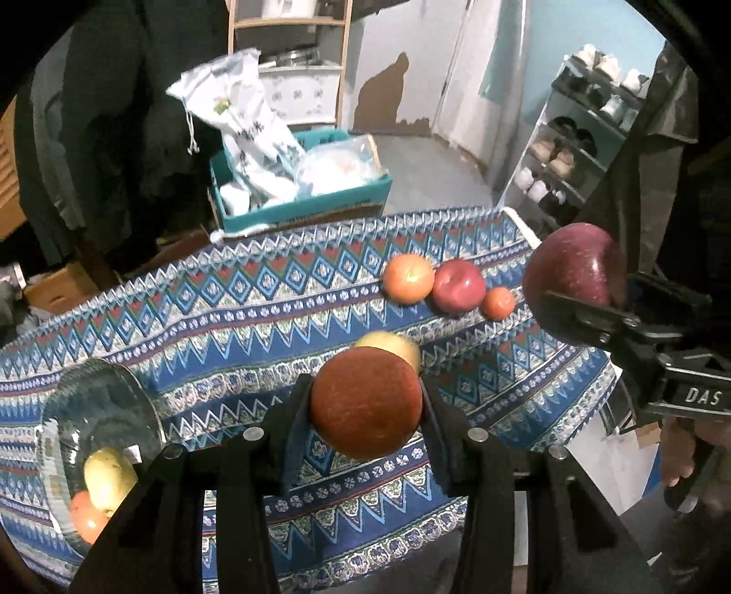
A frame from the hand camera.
the point at column 394, row 508 range from camera (m)	0.21
the point at column 366, row 91 range from camera (m)	1.24
the point at column 373, row 74 range from camera (m)	1.15
